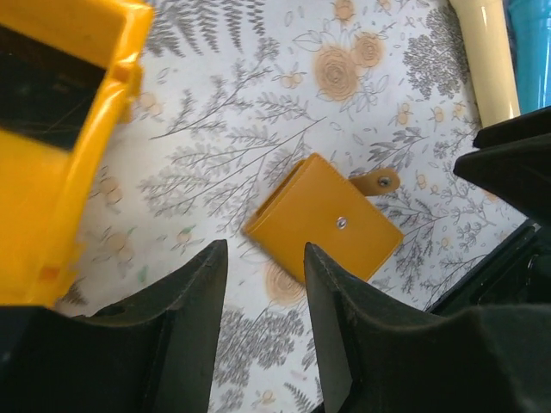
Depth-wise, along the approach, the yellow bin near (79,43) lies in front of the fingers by 10.6 centimeters.
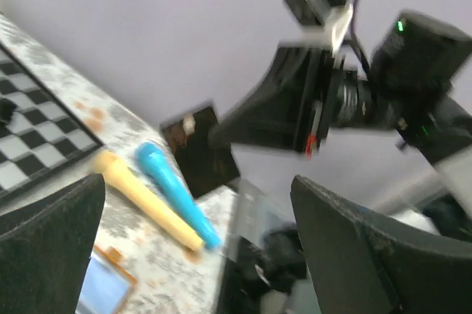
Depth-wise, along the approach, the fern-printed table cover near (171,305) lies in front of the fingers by 3.8 centimeters.
